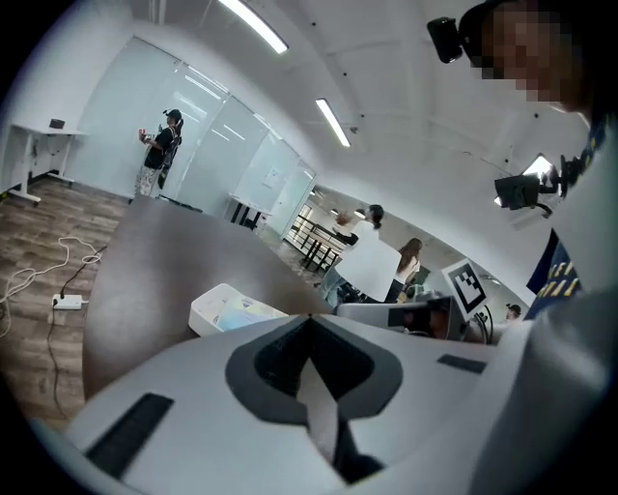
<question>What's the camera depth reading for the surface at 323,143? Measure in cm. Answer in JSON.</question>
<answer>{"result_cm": 369}</answer>
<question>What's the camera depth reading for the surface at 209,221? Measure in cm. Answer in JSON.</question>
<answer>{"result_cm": 76}</answer>
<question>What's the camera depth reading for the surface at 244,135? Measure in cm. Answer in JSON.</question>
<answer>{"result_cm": 228}</answer>
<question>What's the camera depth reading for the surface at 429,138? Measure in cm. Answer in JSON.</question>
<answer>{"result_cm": 196}</answer>
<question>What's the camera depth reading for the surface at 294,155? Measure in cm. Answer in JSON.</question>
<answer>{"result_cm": 328}</answer>
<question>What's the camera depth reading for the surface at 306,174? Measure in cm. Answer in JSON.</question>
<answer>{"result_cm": 392}</answer>
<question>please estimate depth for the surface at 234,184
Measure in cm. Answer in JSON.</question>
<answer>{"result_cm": 266}</answer>
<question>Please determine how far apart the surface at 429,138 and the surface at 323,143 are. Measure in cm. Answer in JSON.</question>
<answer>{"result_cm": 270}</answer>
